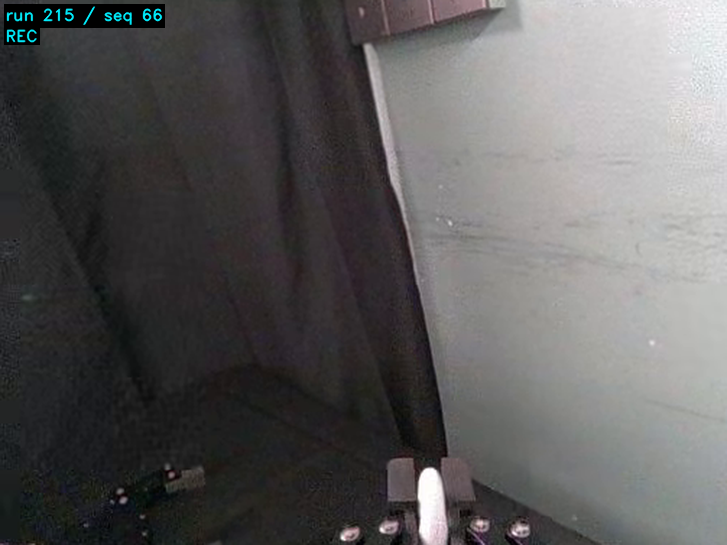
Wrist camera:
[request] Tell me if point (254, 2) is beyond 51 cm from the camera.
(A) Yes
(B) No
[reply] A
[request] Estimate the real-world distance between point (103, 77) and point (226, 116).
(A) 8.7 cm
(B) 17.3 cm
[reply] B
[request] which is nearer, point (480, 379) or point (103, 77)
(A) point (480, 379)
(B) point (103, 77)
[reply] B
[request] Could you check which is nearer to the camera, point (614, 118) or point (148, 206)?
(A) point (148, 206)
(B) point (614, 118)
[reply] B
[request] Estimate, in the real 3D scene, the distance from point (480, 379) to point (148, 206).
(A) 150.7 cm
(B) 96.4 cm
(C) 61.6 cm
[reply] C
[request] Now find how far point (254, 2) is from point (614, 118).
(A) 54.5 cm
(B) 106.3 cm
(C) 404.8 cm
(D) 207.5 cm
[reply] A
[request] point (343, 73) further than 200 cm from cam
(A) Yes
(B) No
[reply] B
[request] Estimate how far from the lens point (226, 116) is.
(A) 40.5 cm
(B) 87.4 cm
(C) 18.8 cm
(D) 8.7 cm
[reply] B
